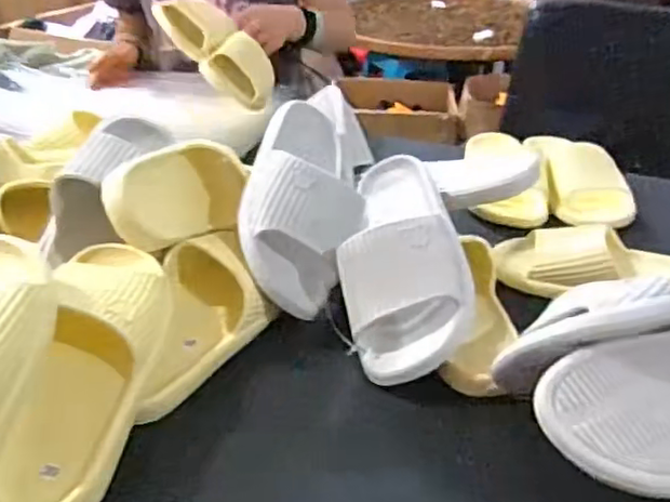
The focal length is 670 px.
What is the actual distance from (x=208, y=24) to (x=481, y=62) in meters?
2.014

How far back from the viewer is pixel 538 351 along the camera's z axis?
0.502 meters

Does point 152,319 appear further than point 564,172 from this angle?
No

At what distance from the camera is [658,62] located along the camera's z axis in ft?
4.390

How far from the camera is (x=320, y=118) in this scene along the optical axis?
0.758 m

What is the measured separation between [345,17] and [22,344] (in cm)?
108.6

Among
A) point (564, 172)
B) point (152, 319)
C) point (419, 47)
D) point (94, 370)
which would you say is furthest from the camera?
point (419, 47)

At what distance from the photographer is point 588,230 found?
2.304ft

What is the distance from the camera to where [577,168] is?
87.1cm

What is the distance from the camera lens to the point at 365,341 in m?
0.596

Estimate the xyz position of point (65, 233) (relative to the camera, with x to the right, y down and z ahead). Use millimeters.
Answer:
(-248, -16, 614)

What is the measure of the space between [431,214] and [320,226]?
0.105m

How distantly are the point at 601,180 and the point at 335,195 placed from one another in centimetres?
40.7

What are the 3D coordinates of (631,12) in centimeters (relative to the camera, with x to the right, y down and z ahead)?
(59.2, -47.5, 133.1)

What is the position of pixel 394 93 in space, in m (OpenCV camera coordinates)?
(0.255, -0.668, 2.835)

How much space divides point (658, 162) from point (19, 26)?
2197 mm

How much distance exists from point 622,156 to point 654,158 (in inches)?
2.39

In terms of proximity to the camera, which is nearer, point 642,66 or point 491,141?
point 491,141

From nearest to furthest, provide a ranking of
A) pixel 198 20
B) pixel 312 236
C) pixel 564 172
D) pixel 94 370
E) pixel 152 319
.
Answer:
pixel 94 370
pixel 152 319
pixel 312 236
pixel 564 172
pixel 198 20

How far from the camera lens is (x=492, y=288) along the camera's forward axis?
0.650 m

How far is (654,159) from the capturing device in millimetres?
1399

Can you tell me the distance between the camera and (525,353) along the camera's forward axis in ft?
1.659

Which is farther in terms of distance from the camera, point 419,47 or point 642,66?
point 419,47
